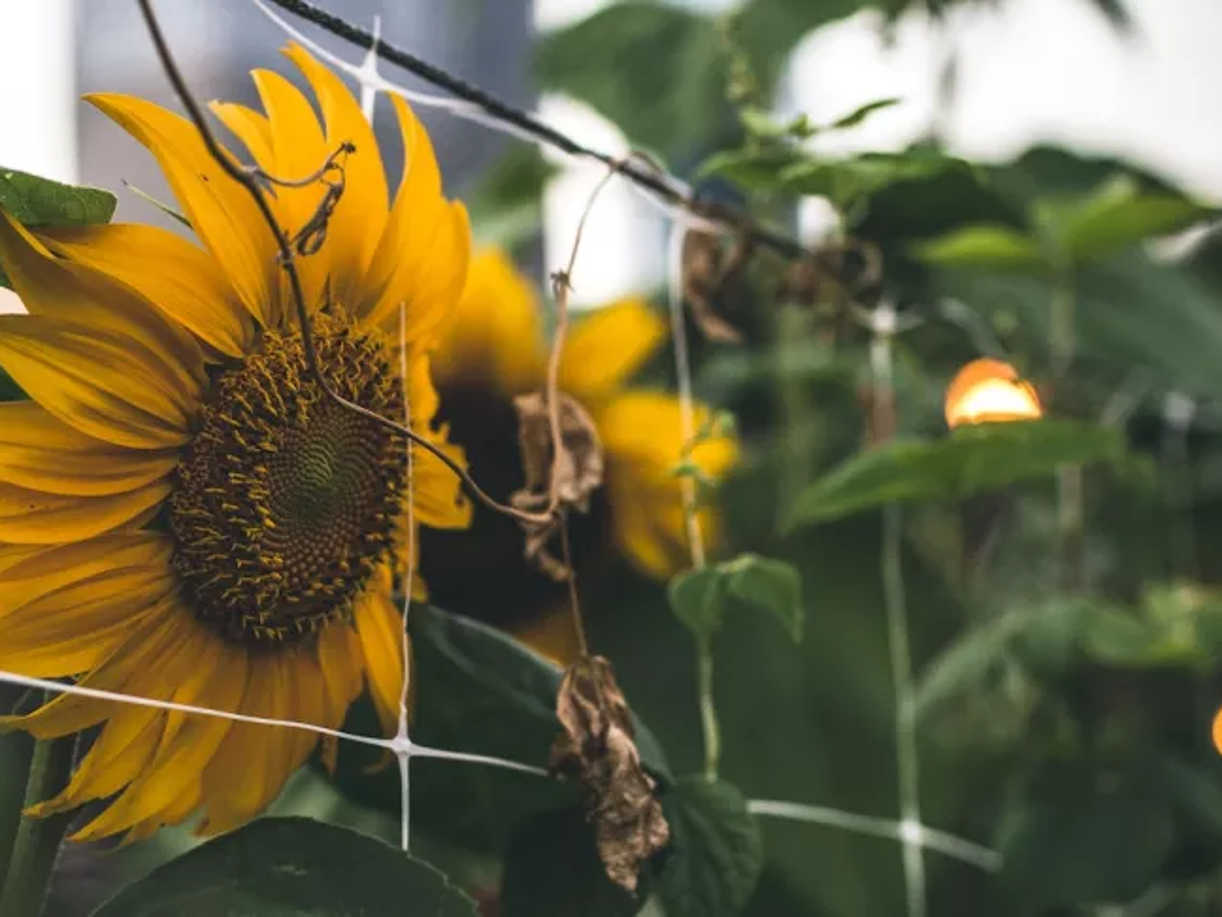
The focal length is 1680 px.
What is the longest measurement of the sunflower center @ (289,487) in inches? Digits only.
3.5
How distant is the yellow petal @ (40,512) from the sunflower center @ (289,487) in inches? Digits only.
2.9
The sunflower @ (210,461) is how far from the camera in inches? Digits only.
17.1
